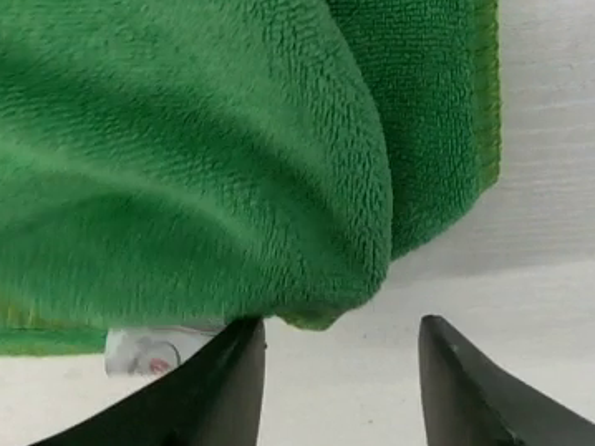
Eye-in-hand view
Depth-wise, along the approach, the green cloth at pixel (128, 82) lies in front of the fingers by 0.019 m.
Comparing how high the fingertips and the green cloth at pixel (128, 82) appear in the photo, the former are lower.
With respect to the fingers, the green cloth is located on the left.
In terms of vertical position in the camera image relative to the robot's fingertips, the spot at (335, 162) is further up.
